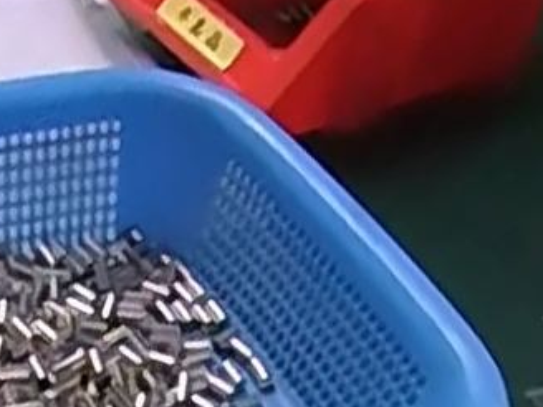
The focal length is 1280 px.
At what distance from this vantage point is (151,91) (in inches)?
17.96

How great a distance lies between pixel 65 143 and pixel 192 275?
70 mm

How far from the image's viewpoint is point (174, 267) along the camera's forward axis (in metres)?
0.472

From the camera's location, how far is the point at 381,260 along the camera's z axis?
1.308 ft

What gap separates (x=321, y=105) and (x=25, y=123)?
158 mm

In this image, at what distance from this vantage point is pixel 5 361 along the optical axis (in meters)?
0.409

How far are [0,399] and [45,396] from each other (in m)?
0.014

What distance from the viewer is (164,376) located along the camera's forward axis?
1.400ft

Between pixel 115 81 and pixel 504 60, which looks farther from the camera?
pixel 504 60

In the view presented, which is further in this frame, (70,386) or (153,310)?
(153,310)

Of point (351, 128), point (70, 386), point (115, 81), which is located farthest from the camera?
point (351, 128)

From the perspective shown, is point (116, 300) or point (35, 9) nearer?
point (116, 300)

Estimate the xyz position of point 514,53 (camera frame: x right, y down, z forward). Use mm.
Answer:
(113, -70, 615)

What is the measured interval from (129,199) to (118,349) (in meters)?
0.068

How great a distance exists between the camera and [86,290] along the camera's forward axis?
44.8 cm

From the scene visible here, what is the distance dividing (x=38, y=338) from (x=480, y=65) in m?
0.279

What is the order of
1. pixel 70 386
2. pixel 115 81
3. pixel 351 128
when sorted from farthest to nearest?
1. pixel 351 128
2. pixel 115 81
3. pixel 70 386

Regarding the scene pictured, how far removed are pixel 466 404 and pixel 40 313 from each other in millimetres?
150

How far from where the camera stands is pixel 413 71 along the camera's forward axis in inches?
22.94

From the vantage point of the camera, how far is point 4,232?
0.457 meters

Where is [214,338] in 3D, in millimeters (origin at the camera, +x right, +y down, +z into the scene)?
(-20, 47, 448)

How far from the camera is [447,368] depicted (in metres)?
0.371

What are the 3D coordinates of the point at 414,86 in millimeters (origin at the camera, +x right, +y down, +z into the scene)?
(65, -53, 590)
